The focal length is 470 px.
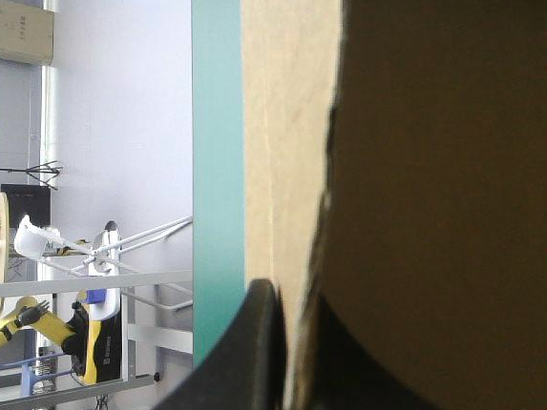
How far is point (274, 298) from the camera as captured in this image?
104 mm

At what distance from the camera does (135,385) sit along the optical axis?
333.5 centimetres

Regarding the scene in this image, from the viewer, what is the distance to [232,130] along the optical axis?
1.738 ft

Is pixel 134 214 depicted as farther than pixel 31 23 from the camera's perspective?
No

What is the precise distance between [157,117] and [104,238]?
2.973 ft

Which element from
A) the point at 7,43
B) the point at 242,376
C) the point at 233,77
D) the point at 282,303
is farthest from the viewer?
the point at 7,43

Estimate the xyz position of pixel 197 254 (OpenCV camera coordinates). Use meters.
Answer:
(-0.097, 0.062, 0.605)

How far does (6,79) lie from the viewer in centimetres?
549.1

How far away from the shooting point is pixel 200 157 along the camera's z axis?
60.2 cm

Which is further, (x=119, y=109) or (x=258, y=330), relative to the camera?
(x=119, y=109)

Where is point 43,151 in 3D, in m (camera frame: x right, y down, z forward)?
(-2.653, -0.627, 5.511)

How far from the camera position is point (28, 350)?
475.3 cm

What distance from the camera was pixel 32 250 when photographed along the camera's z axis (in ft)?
8.973

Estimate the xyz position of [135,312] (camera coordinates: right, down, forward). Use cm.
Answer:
(-105.6, 82.0, 367.3)

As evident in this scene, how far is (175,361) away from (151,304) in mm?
470

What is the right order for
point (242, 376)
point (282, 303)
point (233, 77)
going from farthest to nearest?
point (233, 77), point (282, 303), point (242, 376)

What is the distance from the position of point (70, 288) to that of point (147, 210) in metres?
1.591

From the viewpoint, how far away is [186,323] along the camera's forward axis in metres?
3.136

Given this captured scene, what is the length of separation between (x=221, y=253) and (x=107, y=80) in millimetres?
3914

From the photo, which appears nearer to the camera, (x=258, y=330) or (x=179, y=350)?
(x=258, y=330)

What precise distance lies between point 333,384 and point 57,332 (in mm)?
3951

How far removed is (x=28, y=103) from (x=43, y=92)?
215mm

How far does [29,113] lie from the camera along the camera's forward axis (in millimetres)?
5578
